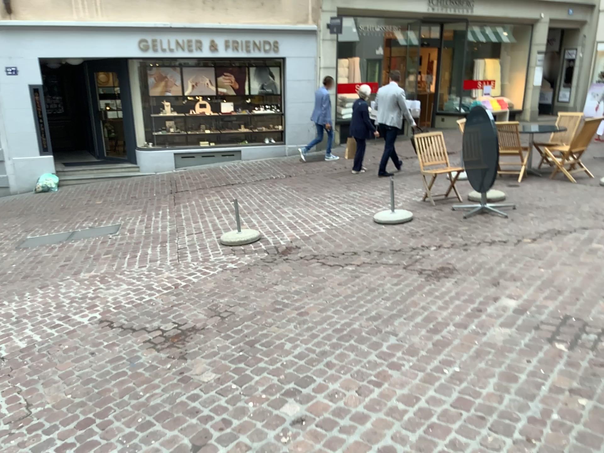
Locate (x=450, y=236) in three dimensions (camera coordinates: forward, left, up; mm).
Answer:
(4938, -1529, -91)

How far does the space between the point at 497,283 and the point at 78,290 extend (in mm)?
3625

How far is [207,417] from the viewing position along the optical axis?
242 cm

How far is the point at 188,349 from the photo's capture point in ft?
10.4

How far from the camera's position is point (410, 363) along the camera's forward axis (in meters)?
2.71

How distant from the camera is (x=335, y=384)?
2.59m

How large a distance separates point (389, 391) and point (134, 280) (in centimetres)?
295

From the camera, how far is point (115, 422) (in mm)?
2465

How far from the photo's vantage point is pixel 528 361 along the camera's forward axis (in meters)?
2.62

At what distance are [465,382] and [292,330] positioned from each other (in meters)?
1.17

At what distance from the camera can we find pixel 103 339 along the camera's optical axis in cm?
345

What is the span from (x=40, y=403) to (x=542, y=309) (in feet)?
10.1

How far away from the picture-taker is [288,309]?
3619mm

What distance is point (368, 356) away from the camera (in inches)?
111

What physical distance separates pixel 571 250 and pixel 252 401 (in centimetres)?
316

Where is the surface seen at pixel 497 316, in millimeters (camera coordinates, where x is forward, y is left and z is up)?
(3160, -1279, -569)

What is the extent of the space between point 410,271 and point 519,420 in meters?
1.99

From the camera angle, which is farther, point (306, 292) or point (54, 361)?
point (306, 292)

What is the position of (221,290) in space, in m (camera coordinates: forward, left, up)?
(4.16, 0.63, -0.53)
